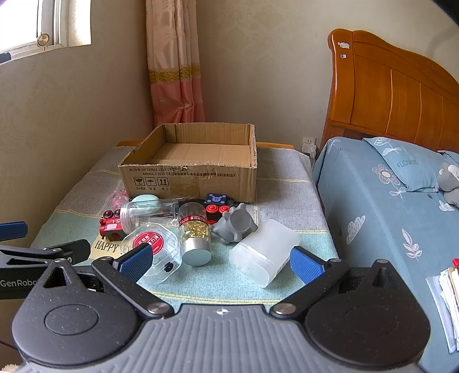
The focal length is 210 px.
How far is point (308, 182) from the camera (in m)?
0.451
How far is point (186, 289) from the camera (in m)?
0.257
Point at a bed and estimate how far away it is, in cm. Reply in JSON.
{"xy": [387, 206], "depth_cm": 54.2}
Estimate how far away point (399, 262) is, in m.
0.380
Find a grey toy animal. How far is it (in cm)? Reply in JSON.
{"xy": [235, 224], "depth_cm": 27.5}
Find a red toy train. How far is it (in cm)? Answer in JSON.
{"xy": [110, 227], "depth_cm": 30.8}
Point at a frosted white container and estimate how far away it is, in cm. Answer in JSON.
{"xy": [265, 254], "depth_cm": 25.3}
